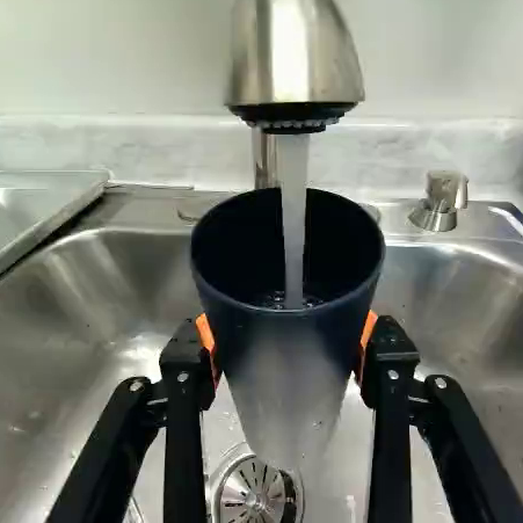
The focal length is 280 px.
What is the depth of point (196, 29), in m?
0.335
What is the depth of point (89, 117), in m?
0.401
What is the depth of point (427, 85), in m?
0.346
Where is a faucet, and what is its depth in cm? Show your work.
Position in the image: (435, 212)
Opposite edges: (429, 230), (454, 171)
Apparent span = sqrt((454 - 429)**2 + (230 - 171)**2) = 64 px
Physical span ~ 6.8 cm
Depth = focal length * physical span / apparent span = 280 * 6.8 / 64 = 29.8 cm
